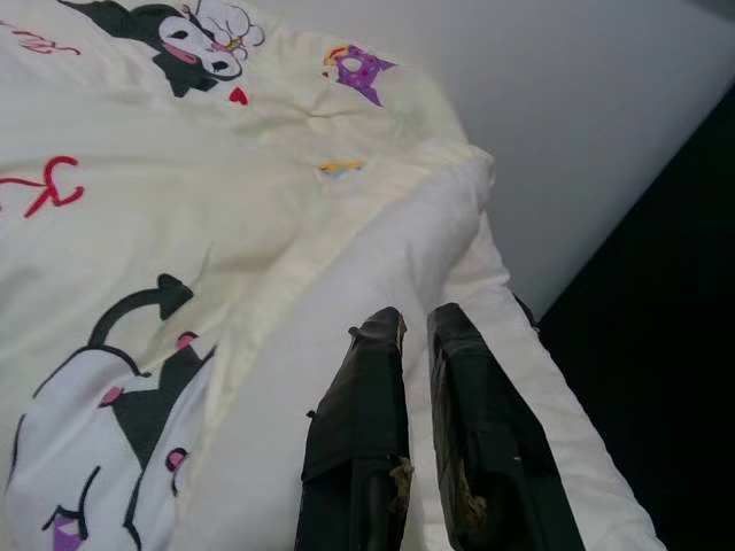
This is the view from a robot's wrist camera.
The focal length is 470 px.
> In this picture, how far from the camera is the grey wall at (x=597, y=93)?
Maybe 82.5 centimeters.
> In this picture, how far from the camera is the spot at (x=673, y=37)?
Maybe 80.5 centimeters.
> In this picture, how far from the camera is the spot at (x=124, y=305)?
Maybe 20.7 centimeters.
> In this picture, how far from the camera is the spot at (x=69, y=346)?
Maybe 19.3 centimeters.
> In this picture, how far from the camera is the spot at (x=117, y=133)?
Maybe 28.6 centimeters.
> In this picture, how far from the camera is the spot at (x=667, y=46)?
Maybe 80.8 centimeters.
